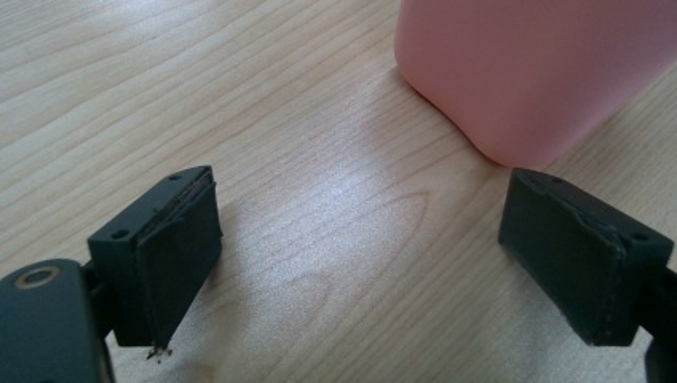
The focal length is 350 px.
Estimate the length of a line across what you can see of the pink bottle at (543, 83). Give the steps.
Physical span ≈ 6.2 cm
Opposite edges: (411, 83), (645, 83)
Apparent span = 645 - 411 = 234 px
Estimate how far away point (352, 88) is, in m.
0.125
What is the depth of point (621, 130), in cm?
12.0
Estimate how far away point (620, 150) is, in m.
0.116
